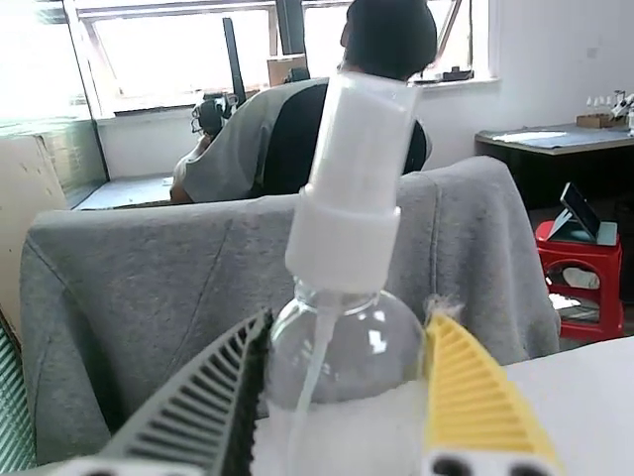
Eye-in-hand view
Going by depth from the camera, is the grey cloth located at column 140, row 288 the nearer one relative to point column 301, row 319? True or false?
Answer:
False.
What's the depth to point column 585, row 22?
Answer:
1.606 metres.
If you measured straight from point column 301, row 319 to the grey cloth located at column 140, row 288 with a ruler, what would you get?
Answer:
0.293 metres.
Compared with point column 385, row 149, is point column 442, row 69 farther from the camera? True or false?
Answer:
True.
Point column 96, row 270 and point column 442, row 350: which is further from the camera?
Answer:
Point column 96, row 270.
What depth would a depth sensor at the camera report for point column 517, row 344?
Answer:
0.432 metres.
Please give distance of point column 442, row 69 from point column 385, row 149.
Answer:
1.766 metres.
